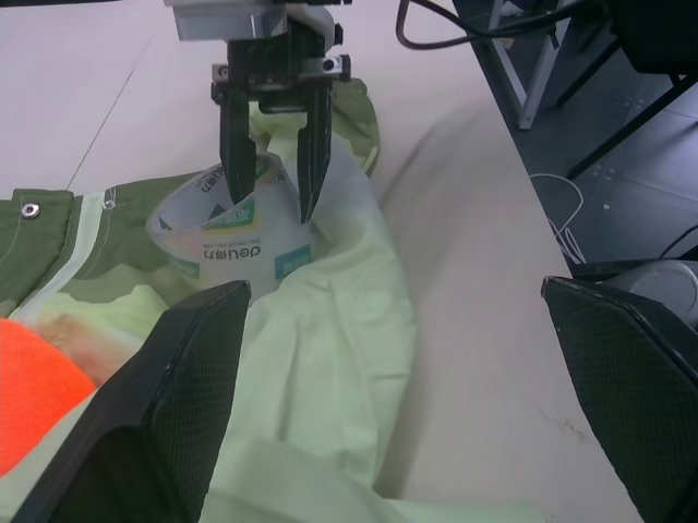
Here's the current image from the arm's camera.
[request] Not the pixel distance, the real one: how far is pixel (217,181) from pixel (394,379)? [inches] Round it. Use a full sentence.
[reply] Between pixel (217,181) and pixel (394,379), the distance is 6 inches.
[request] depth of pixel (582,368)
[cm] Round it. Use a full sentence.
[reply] Pixel (582,368) has a depth from the camera of 9 centimetres.
